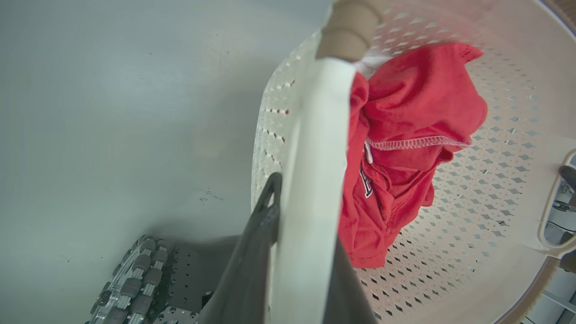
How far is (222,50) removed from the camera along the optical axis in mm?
294

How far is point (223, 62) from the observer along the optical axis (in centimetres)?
30.2

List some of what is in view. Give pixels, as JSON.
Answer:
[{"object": "white loop handle", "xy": [315, 135]}]

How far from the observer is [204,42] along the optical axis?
0.285 meters
